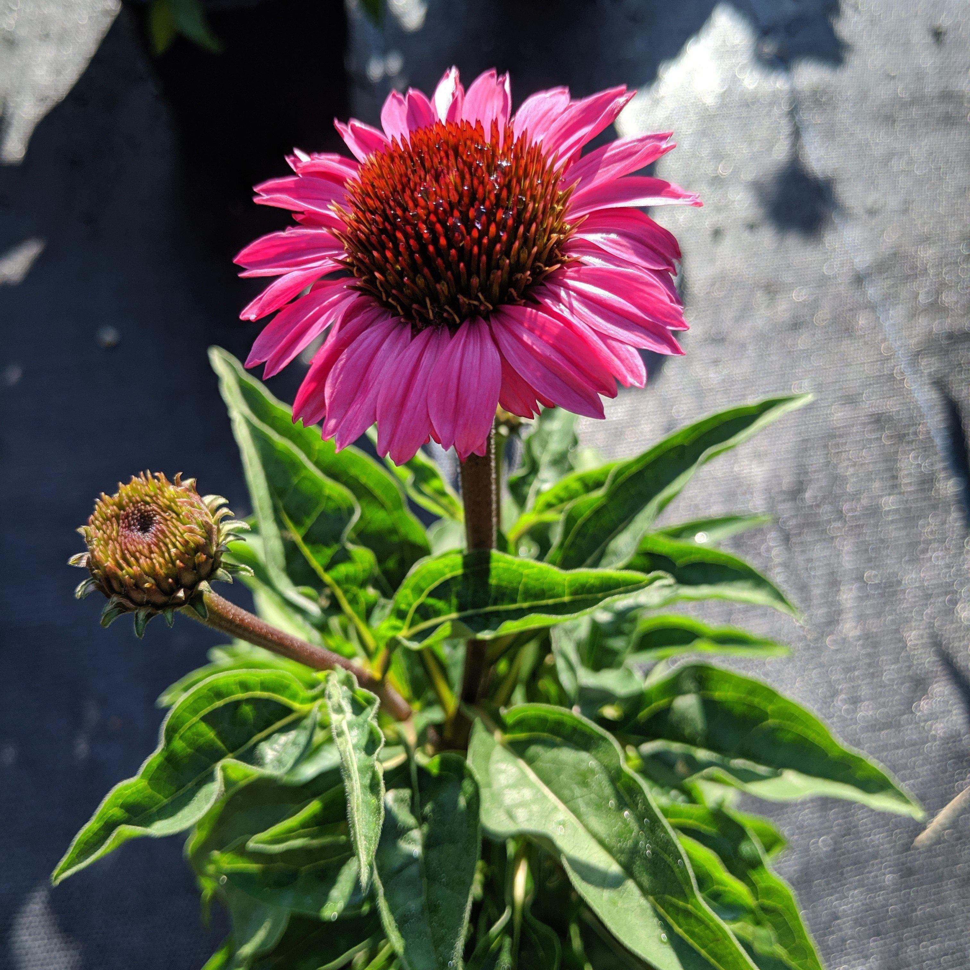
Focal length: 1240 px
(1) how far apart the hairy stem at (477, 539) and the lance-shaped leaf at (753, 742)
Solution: roughly 10.4 centimeters
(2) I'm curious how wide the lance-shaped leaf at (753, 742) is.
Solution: roughly 2.8 centimeters
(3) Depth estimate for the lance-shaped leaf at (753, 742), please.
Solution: roughly 33.5 centimeters
